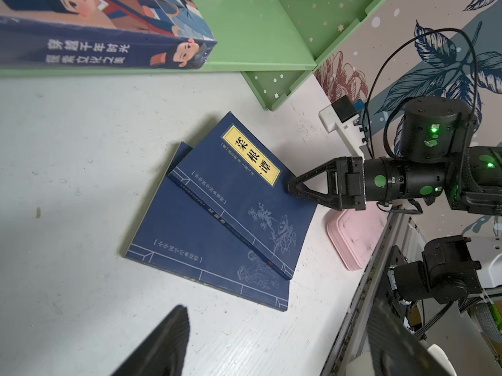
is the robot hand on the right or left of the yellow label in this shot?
Right
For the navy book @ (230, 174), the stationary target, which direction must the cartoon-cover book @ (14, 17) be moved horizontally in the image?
Right
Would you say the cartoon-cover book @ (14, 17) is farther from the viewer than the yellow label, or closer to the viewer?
Closer
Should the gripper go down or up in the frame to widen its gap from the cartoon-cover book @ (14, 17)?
Down
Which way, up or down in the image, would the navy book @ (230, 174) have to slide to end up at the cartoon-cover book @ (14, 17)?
Up
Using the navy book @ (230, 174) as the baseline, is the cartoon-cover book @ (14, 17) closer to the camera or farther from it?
Closer
